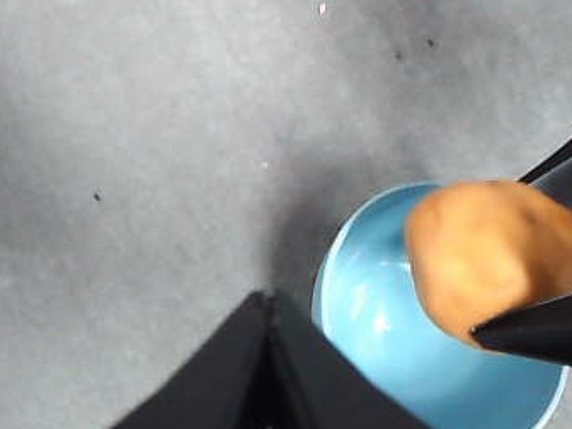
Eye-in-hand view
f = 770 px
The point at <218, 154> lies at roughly 15 in from the camera.
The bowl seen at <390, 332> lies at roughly 15 in from the camera.
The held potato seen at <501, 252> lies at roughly 11 in from the camera.
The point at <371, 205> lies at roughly 14 in from the camera.
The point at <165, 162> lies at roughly 15 in from the camera.
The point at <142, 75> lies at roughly 15 in from the camera.
